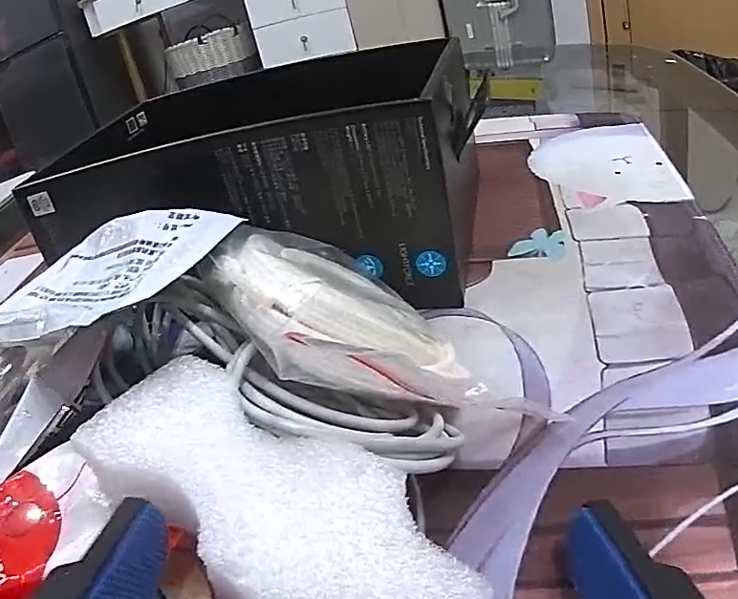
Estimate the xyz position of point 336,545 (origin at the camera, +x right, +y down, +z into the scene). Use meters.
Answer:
(-0.006, 0.045, 0.100)

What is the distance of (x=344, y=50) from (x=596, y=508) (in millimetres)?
2016

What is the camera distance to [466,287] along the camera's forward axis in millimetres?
215

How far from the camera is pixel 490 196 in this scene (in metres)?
0.277

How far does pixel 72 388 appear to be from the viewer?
6.38 inches

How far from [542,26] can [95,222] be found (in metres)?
1.838

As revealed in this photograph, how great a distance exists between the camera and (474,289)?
8.37 inches

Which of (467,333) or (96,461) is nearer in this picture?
(96,461)

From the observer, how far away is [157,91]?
2.328m

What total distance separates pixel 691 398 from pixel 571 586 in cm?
6.9

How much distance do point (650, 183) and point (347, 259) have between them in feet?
0.535

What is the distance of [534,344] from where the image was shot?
0.181 metres

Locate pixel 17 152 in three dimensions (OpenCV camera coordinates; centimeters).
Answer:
(-159.0, -70.8, 228.1)

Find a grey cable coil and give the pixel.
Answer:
[339, 411]

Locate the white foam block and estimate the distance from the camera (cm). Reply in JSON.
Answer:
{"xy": [311, 516], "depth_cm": 10.5}

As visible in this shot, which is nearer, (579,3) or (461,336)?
(461,336)

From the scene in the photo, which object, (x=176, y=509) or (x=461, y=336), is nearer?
(x=176, y=509)

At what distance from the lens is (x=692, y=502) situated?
12.0cm

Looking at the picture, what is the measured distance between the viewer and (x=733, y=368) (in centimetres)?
15.2
